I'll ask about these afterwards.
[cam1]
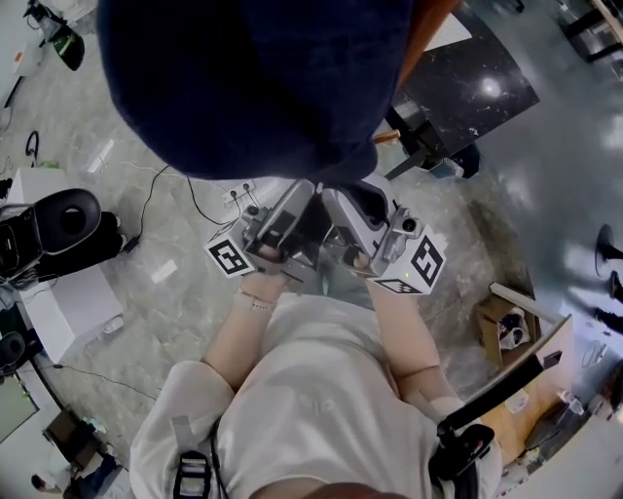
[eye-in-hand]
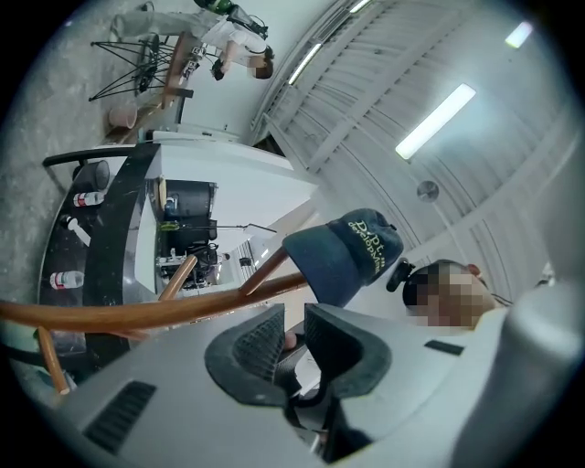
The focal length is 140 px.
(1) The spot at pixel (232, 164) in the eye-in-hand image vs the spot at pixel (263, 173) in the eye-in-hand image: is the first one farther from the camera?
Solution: No.
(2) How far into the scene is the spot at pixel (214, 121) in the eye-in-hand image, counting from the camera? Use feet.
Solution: 11.1 ft.
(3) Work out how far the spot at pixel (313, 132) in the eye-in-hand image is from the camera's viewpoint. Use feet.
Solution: 8.0 ft.
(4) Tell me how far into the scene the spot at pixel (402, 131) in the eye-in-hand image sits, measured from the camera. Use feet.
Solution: 4.2 ft.
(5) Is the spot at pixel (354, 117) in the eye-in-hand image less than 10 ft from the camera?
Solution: Yes.
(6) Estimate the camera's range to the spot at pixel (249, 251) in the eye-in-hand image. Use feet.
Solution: 26.7 ft.
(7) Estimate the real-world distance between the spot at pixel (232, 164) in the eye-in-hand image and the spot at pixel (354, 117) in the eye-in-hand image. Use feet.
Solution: 6.5 ft.
